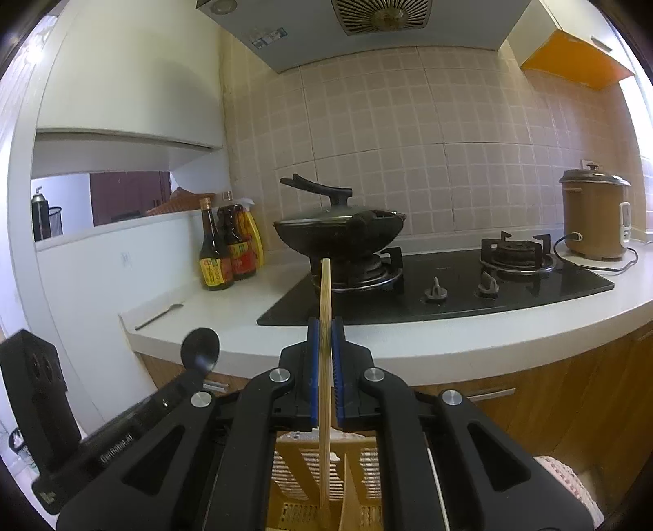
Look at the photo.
The distance from the camera to the white counter at (x=408, y=339) is thirty-one centimetres.
The small metal utensil at (x=162, y=313) is at a depth of fifty-four centimetres.
Subtracting the depth of pixel (x=360, y=242) from that of pixel (x=189, y=276) gives twenty-two centimetres.
Seen from the camera, pixel (x=191, y=349) lies at a depth of sixteen centimetres.
Between pixel (x=214, y=90) and pixel (x=169, y=261), the one closer to the camera is pixel (x=169, y=261).
In camera coordinates, pixel (x=386, y=339) has a depth of thirty-three centimetres.
